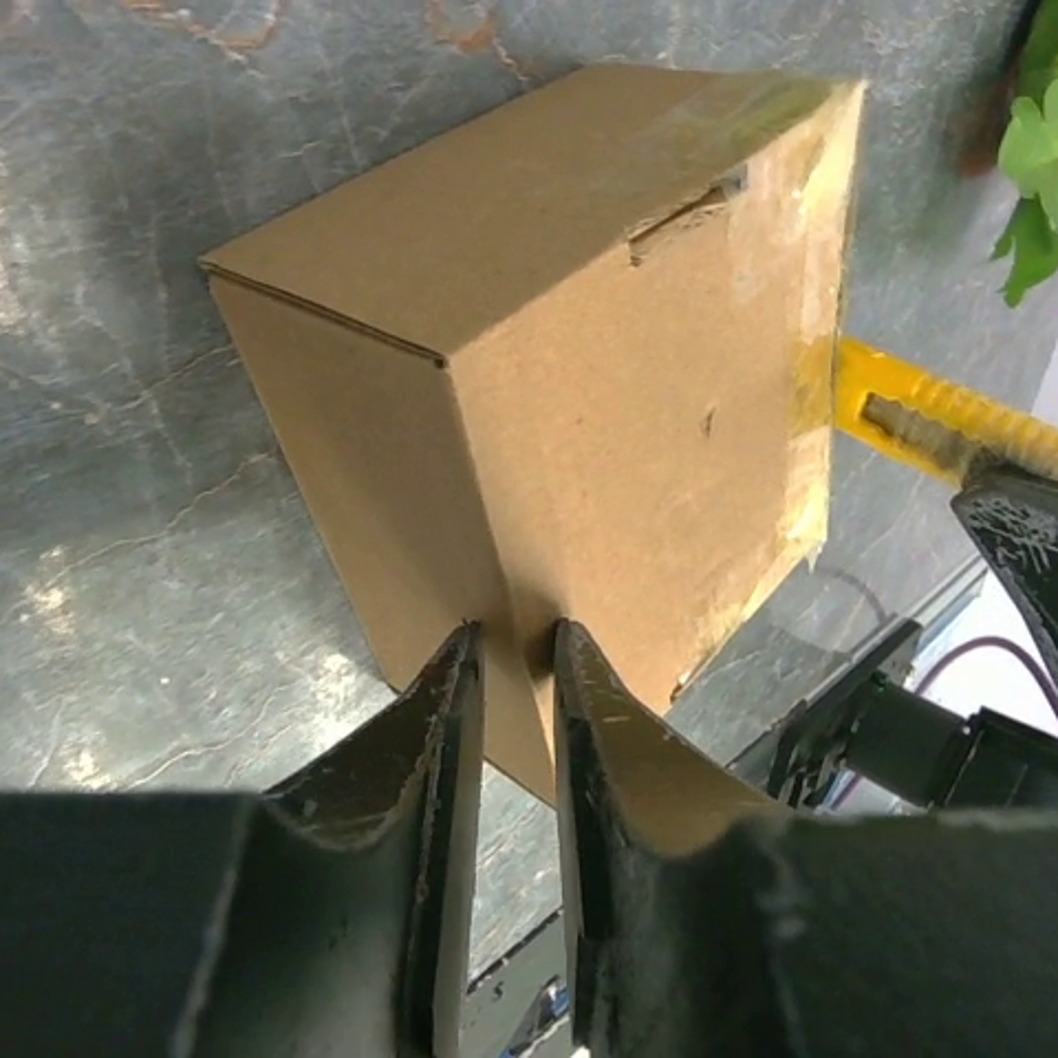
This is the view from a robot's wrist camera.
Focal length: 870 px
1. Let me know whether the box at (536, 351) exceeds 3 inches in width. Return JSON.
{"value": true}
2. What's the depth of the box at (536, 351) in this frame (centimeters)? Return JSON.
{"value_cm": 11.5}
